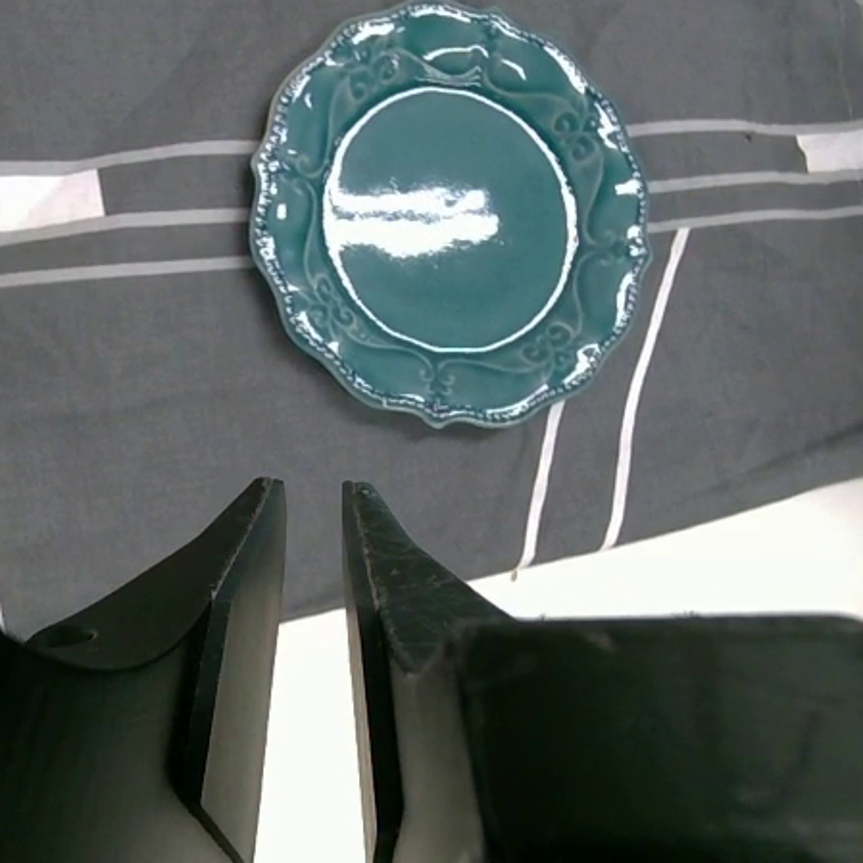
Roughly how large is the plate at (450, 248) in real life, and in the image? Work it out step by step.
Physical span ≈ 20.2 cm
Edges: (299, 67), (598, 366)
Apparent span = sqrt((598 - 299)^2 + (366 - 67)^2) = 423 px
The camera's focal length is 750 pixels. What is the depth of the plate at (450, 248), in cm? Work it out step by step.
Depth = focal length * physical span / apparent span = 750 * 20.2 / 423 = 35.8 cm
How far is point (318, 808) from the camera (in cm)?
35.1
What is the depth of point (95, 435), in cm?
32.7
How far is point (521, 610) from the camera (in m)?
0.382
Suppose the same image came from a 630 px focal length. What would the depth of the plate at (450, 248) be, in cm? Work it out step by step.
Depth = focal length * physical span / apparent span = 630 * 20.2 / 423 = 30.1 cm
